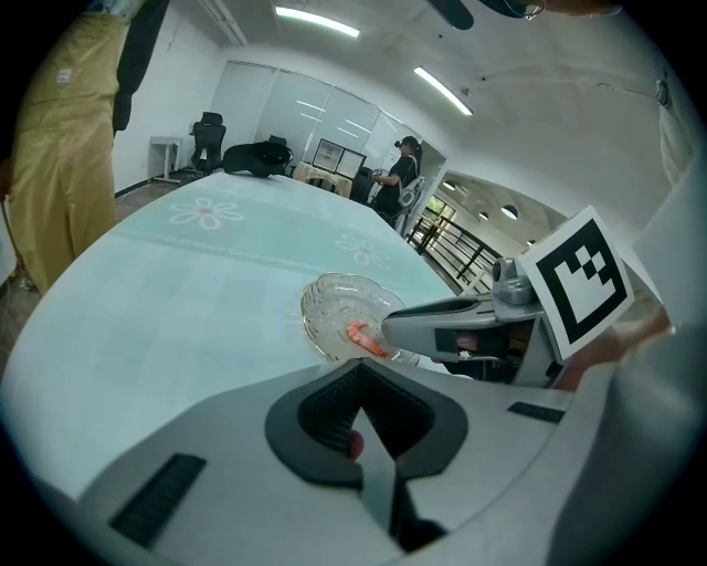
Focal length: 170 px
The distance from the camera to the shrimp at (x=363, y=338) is 0.185 m.
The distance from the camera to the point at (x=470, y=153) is 2.887 m.
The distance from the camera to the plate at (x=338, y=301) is 0.217 m.
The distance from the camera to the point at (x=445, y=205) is 4.387 m.
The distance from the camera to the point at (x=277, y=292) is 0.198 m.
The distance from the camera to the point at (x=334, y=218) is 0.517 m.
